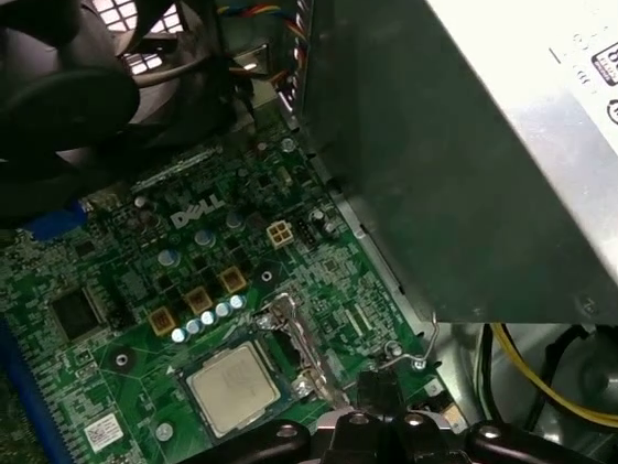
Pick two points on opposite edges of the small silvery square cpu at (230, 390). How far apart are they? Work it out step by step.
Physical size ~ 3.4 cm
Endpoints: (198, 406), (269, 372)
Size in the image = sqrt((269 - 198)**2 + (406 - 372)**2) = 79 px
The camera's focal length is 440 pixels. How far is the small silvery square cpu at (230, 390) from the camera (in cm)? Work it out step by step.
Depth = focal length * physical size / size in the image = 440 * 3.4 / 79 = 18.9 cm
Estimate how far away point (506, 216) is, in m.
0.115
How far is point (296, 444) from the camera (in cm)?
9.4
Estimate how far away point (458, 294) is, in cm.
16.9
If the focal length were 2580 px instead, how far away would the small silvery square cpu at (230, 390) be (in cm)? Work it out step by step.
Depth = focal length * physical size / size in the image = 2580 * 3.4 / 79 = 111.0 cm
